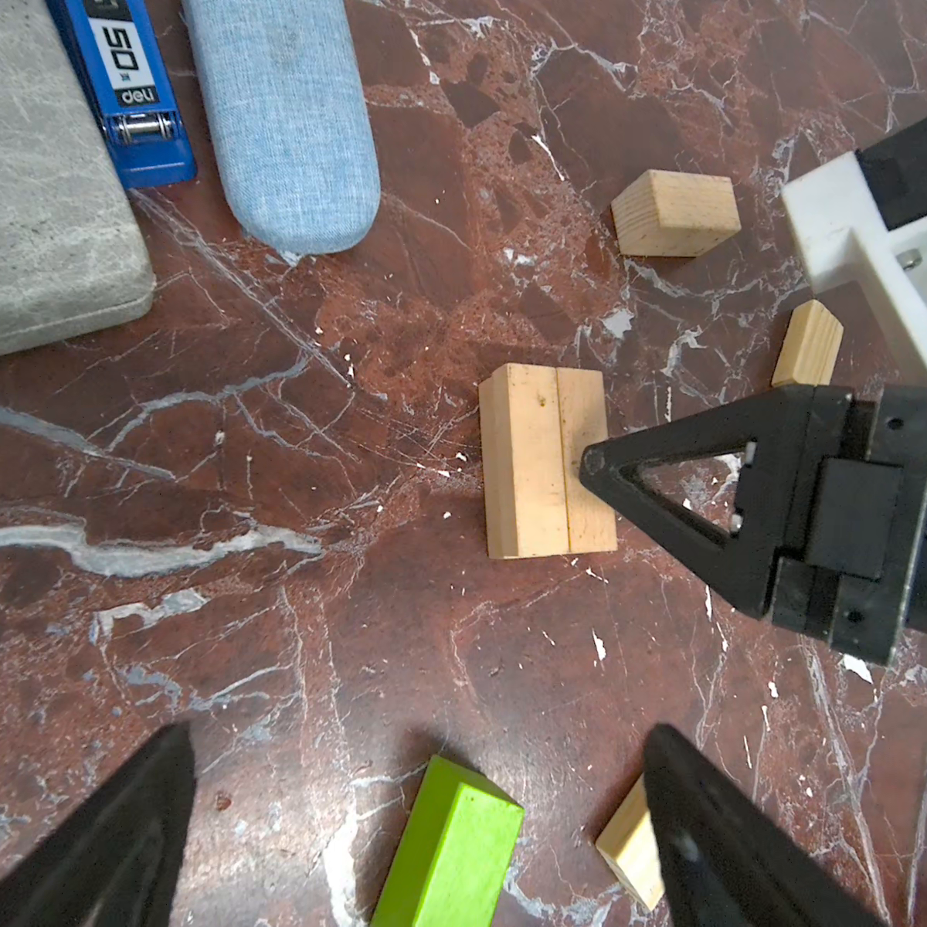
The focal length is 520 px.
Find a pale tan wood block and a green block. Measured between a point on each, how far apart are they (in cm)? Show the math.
Pale tan wood block: pixel (677, 217), depth ≈ 26.8 cm
Green block: pixel (455, 851), depth ≈ 18.4 cm
Difference across the image ≈ 27.4 cm
Depth difference = 26.8 - 18.4 = 8.4 cm
Total distance = √(difference across the image² + depth difference²) = √(27.4² + 8.4²) = 28.7 cm
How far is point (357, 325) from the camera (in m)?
0.228
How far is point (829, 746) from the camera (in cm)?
29.5
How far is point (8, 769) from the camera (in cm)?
16.4
